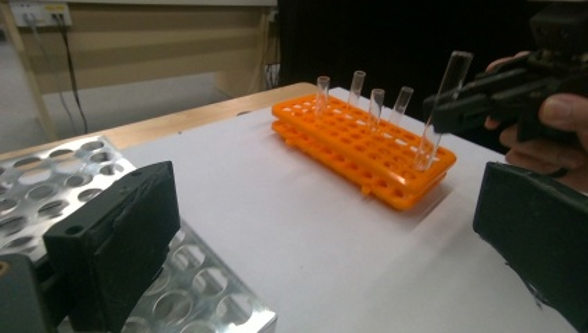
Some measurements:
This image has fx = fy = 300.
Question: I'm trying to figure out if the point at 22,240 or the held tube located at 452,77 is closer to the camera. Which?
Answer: the point at 22,240

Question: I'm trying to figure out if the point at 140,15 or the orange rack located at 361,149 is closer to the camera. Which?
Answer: the orange rack located at 361,149

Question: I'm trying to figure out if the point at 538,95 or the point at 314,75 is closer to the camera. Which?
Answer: the point at 538,95

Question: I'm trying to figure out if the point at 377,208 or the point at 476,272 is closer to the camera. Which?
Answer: the point at 476,272

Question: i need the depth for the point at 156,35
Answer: 1448 mm

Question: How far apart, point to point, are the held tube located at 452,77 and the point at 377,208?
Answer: 178 mm

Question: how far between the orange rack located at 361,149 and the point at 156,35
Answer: 1439 mm

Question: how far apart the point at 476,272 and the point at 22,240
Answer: 372 mm

